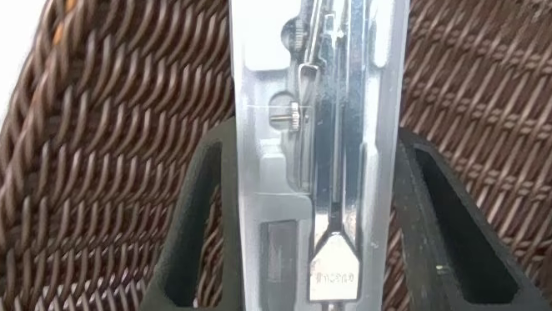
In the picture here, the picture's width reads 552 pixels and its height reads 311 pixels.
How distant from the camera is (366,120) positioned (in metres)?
0.15

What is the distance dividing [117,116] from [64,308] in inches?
3.08

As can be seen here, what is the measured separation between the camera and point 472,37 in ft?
0.66

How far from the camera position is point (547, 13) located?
189 millimetres

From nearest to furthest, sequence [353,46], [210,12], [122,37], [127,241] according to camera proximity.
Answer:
[353,46] < [122,37] < [210,12] < [127,241]

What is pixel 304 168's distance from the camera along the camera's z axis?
0.500 ft

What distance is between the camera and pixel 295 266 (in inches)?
6.35

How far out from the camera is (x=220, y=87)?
0.21m

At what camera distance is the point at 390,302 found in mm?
210

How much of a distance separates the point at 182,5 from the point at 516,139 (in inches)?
4.97

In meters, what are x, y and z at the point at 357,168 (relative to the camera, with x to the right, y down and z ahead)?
(0.023, 0.004, 0.154)

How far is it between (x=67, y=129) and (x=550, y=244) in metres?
0.16

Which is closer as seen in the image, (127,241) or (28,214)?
(28,214)

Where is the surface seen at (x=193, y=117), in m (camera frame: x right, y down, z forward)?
(-0.032, -0.015, 0.208)

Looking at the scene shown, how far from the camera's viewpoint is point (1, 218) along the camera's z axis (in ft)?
0.54

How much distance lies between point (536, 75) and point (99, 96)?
150 millimetres

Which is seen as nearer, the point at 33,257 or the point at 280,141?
the point at 280,141
